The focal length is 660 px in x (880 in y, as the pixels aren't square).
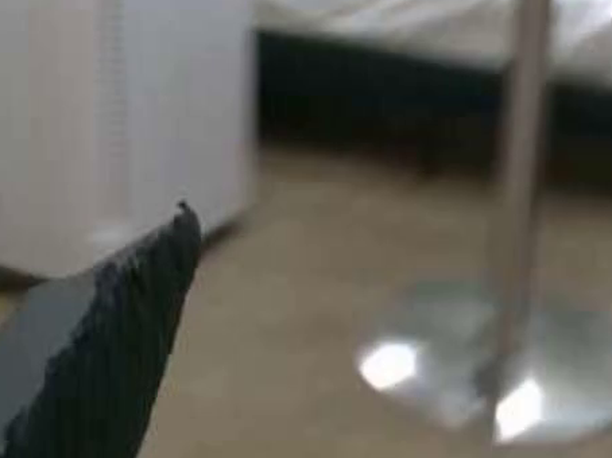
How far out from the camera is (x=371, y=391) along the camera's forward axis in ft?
3.34

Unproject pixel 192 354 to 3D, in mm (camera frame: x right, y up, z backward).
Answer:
(-180, -155, -1117)

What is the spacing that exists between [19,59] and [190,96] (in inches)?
11.56

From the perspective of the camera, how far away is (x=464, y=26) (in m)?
1.93

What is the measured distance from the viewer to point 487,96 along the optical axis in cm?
201.4

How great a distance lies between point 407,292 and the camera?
1.32 meters

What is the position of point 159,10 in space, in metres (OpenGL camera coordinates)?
(-0.248, 0.290, -1.203)

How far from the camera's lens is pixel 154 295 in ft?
0.35

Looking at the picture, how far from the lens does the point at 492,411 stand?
963 millimetres

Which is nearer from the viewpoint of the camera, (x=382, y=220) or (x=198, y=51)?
(x=198, y=51)

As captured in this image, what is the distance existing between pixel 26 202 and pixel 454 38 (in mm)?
1243

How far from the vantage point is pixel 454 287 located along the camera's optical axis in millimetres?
1349

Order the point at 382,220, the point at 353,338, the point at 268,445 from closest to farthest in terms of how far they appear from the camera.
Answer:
the point at 268,445 → the point at 353,338 → the point at 382,220

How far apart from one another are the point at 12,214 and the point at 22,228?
0.081 feet

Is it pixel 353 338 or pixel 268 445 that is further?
pixel 353 338

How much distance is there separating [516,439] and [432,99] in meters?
1.30

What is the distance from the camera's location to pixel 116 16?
3.637 feet

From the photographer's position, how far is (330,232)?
164.4 cm

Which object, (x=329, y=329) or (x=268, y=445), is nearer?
(x=268, y=445)

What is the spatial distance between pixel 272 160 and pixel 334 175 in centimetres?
23.0

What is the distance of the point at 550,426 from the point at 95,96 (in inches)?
32.54

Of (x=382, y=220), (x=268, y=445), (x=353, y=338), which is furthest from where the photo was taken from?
(x=382, y=220)

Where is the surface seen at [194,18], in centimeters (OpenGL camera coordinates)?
(-20.4, 30.4, -130.1)
